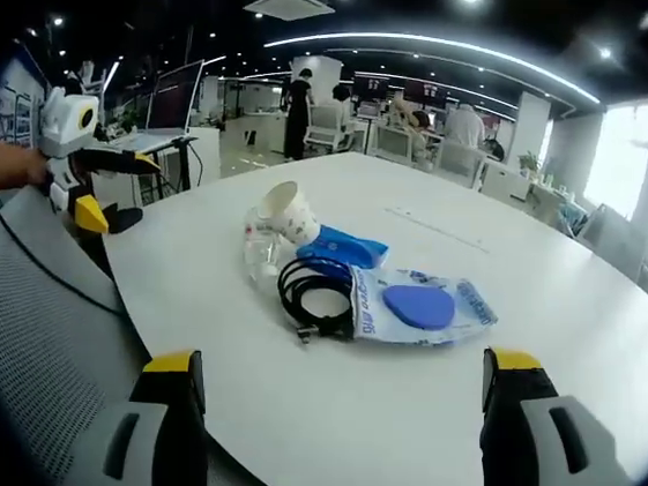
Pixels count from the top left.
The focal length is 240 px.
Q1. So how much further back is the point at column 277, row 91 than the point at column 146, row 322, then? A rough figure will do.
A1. 4946 mm

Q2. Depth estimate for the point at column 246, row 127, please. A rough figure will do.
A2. 4884 mm

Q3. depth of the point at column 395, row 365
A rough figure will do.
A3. 233 mm

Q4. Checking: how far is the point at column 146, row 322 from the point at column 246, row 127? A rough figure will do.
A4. 5594 mm

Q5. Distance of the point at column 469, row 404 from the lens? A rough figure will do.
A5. 182 mm

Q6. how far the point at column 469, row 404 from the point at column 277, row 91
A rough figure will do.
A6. 6517 mm

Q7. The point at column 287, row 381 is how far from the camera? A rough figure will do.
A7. 210 mm

